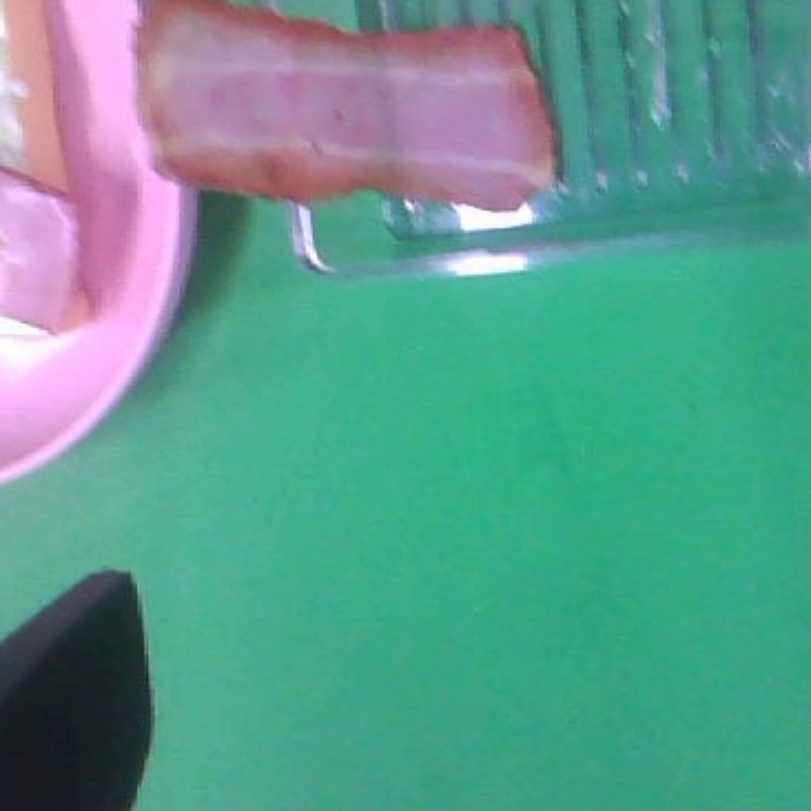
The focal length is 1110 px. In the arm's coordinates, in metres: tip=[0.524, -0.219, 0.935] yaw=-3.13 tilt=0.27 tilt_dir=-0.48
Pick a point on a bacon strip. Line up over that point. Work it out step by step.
Bacon strip: at (346, 109)
Where the gripper would land: (623, 300)
Offset right in the image: about -0.066 m
Offset up in the image: about 0.051 m
Image right, in the arm's axes = (cos(yaw), sin(yaw)) = (cos(-3.13), sin(-3.13)) = (-1.000, -0.012)
Image up, in the arm's axes = (-sin(yaw), cos(yaw)) = (0.012, -1.000)
Move = offset right * image right + offset up * image up = -0.066 * (-1.000, -0.012) + 0.051 * (0.012, -1.000) = (0.067, -0.050) m
Goal = tip + move = (0.524, -0.219) + (0.067, -0.050) = (0.591, -0.269) m
Distance to move = sqrt(0.067^2 + (-0.050)^2) = 0.084 m
Already lined up (within 0.02 m)? 0.084 >= 0.02, so no
